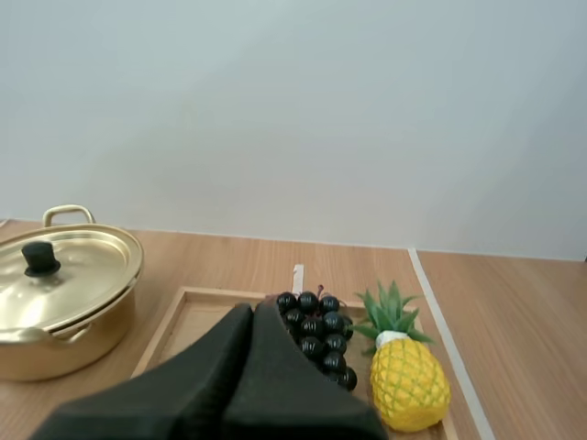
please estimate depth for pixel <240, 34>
Pixel <240, 34> sits about 39.7 centimetres away.
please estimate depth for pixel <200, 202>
Pixel <200, 202> sits about 51.0 centimetres away.
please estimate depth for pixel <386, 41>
Pixel <386, 41> sits about 39.2 centimetres away.
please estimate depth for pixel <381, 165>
Pixel <381, 165> sits about 46.6 centimetres away.
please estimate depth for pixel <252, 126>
Pixel <252, 126> sits about 45.0 centimetres away.
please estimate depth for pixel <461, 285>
Pixel <461, 285> sits about 46.0 centimetres away.
